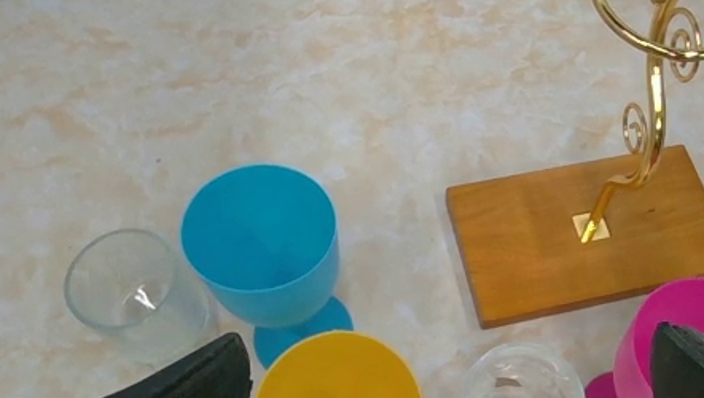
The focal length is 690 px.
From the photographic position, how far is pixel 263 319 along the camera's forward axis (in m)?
0.40

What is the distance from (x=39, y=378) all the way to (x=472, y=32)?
47.3 cm

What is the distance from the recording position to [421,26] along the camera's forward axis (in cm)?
68.2

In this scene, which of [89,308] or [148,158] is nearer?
[89,308]

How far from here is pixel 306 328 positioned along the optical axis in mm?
523

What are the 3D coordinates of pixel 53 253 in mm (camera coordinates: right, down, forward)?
(-233, 45, 584)

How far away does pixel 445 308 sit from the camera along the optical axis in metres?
0.53

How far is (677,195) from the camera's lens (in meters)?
0.54

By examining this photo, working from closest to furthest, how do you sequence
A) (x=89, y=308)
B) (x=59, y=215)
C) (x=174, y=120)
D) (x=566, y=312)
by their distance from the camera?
1. (x=89, y=308)
2. (x=566, y=312)
3. (x=59, y=215)
4. (x=174, y=120)

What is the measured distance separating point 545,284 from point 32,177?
43.5 cm

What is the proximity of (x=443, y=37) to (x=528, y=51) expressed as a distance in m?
0.08

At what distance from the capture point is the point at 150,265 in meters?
0.47

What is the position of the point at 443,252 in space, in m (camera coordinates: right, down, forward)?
(0.075, 0.043, 0.553)

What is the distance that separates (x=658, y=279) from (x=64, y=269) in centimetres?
46.6

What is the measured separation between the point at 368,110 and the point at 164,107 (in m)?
0.18

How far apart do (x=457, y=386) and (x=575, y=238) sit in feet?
0.49

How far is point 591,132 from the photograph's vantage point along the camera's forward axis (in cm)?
60.2

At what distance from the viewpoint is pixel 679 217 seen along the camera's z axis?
530 millimetres

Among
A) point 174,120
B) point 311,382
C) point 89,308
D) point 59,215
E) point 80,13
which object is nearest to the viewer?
point 311,382

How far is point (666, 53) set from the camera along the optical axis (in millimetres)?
358

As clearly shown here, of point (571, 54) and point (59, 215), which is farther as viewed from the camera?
point (571, 54)

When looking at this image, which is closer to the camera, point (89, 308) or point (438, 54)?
point (89, 308)

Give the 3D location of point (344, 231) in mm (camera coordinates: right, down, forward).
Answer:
(-4, 27, 571)
